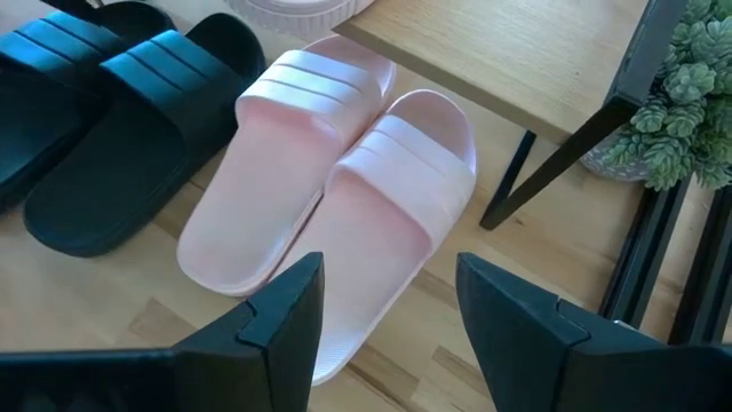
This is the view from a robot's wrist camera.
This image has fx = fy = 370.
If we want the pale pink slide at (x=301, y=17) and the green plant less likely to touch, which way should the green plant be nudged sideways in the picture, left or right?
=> right
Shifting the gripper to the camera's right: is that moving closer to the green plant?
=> yes
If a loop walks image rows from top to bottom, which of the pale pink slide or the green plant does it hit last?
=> the green plant
